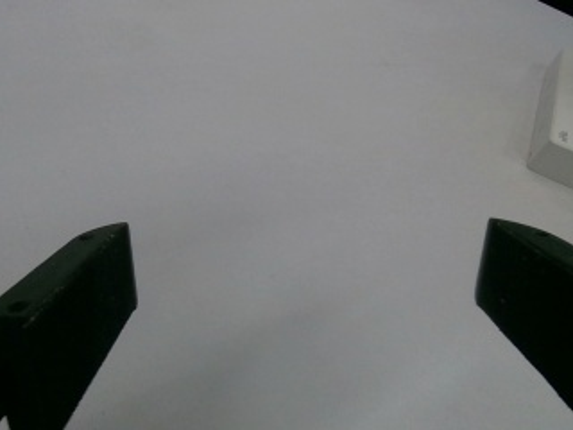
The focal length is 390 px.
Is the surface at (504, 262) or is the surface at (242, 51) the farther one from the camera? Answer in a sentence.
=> Of the two, the surface at (504, 262) and the surface at (242, 51), the farther is the surface at (242, 51).
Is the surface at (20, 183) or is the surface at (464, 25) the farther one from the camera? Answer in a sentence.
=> Of the two, the surface at (20, 183) and the surface at (464, 25), the farther is the surface at (464, 25).
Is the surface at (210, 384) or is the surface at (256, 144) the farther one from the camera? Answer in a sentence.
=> Of the two, the surface at (210, 384) and the surface at (256, 144), the farther is the surface at (256, 144).
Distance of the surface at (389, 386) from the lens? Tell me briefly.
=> The surface at (389, 386) sits 14.5 centimeters from the camera.
